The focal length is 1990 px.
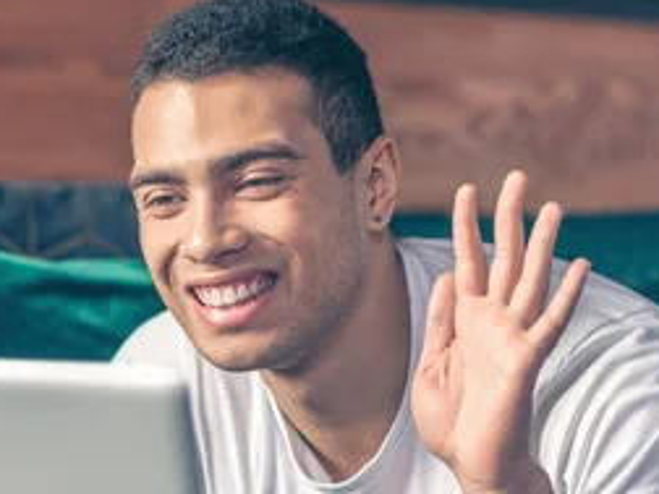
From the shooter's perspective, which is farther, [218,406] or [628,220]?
[628,220]

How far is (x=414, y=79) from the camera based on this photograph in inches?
134

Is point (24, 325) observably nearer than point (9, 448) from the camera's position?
No

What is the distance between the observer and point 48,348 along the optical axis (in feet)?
7.35

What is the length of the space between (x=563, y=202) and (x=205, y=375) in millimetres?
1627

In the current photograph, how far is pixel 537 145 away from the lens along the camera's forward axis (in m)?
3.49

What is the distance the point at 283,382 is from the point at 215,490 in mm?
174

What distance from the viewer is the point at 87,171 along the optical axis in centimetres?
318

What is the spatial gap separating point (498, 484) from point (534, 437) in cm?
28

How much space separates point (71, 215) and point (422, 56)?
3.41ft

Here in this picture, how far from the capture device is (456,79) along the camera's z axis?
3.44 m

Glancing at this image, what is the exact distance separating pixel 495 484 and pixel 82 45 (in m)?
1.80

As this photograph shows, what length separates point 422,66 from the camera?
3.41 metres

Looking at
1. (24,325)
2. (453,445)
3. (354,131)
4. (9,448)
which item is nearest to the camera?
(9,448)

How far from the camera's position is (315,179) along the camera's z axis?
5.87 ft

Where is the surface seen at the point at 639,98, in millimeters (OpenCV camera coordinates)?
(549, -264, 3569)

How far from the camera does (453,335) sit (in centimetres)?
162

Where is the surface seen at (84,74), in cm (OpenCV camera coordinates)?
(-39, -28, 318)

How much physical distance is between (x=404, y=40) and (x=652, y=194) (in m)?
0.55

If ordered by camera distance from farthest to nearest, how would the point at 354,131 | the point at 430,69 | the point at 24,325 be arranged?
the point at 430,69 > the point at 24,325 > the point at 354,131

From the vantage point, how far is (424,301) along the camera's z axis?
75.9 inches

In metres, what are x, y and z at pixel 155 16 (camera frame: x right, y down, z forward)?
(-0.28, -0.37, 3.22)
